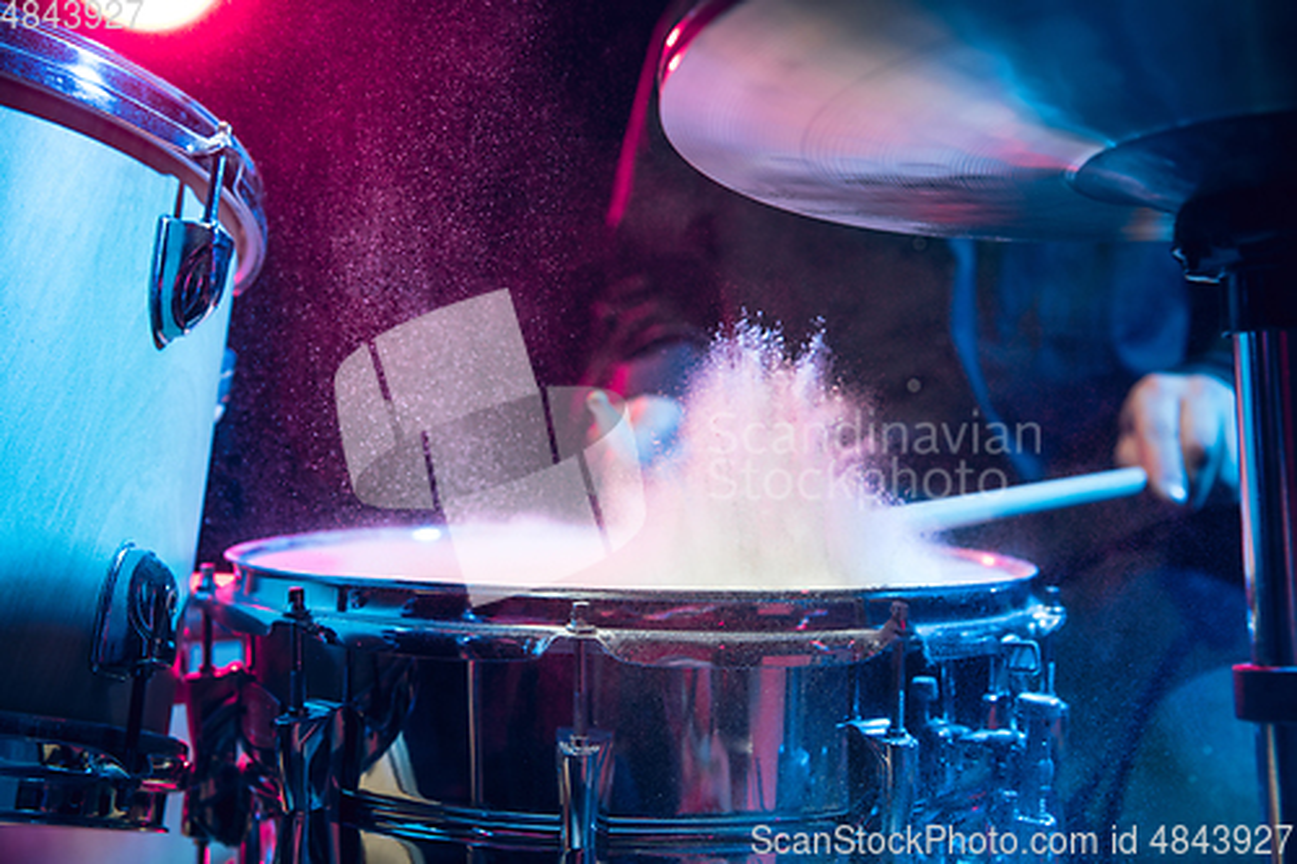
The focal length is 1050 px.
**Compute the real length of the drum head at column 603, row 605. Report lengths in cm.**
approximately 36.3 cm

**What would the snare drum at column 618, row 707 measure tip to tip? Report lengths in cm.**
approximately 38.7 cm

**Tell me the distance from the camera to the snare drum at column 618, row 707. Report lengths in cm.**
approximately 45.8 cm

